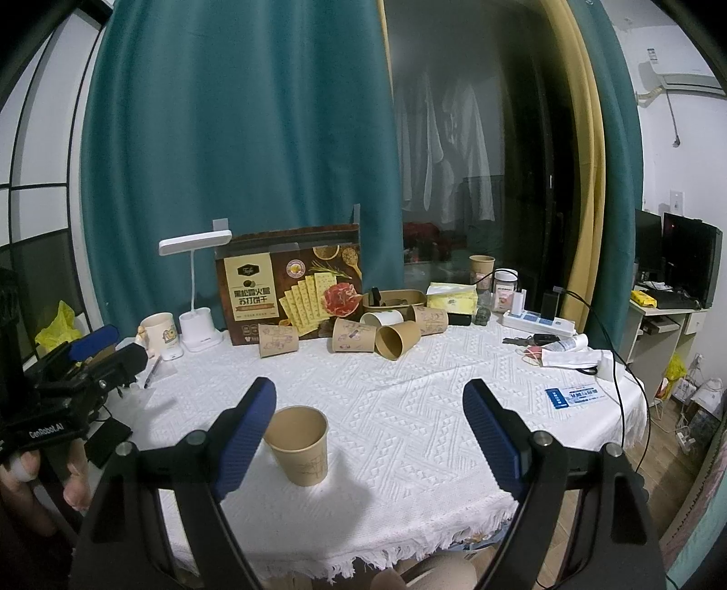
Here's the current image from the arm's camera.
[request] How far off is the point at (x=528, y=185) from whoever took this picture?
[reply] Approximately 105.6 centimetres
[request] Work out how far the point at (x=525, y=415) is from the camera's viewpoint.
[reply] Approximately 36.3 centimetres
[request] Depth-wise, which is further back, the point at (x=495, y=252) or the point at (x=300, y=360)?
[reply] The point at (x=495, y=252)
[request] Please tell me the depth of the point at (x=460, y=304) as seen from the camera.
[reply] Approximately 65.5 centimetres
